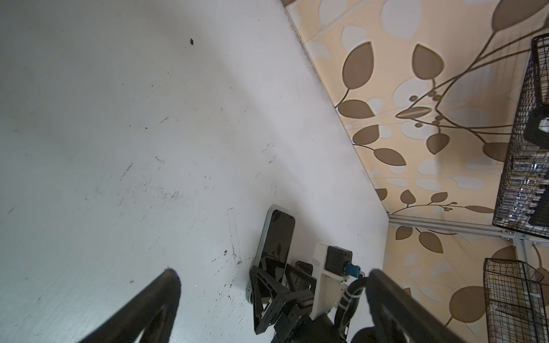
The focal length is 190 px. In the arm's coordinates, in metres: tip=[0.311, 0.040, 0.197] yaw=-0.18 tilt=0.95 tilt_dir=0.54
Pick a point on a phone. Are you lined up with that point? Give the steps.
Phone: at (275, 241)
Spot straight below the gripper: (153, 231)
Error right in the image ≈ 0.192 m
Error up in the image ≈ -0.040 m
Image right, in the arm's axes = (cos(yaw), sin(yaw)) = (cos(-0.18), sin(-0.18)) = (0.984, -0.179)
Image up, in the arm's axes = (-sin(yaw), cos(yaw)) = (0.179, 0.984)
Move = error right × image right + error up × image up = 0.192 × (0.984, -0.179) + (-0.040) × (0.179, 0.984) = (0.182, -0.074) m
Target = tip + move = (0.311, 0.040) + (0.182, -0.074) = (0.493, -0.034) m
Distance to move = √(0.182² + (-0.074)²) = 0.196 m
Lined up (within 0.02 m)? 0.196 ≥ 0.02, so no
